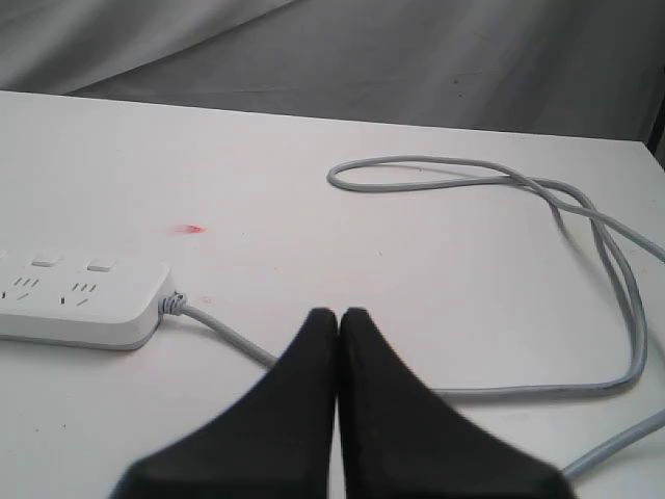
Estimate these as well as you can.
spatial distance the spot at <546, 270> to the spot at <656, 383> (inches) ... 4.7
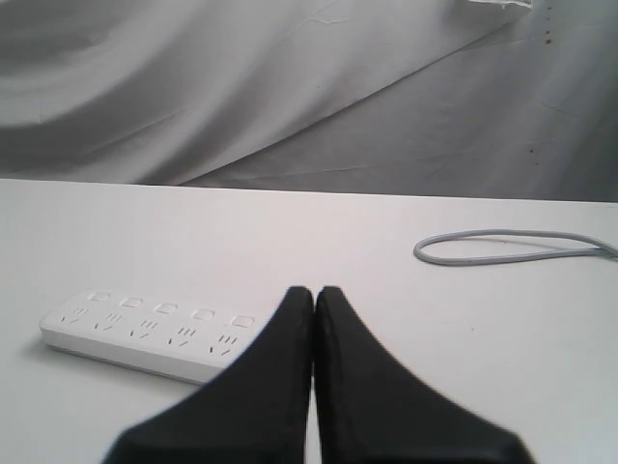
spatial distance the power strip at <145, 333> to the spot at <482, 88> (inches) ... 38.0
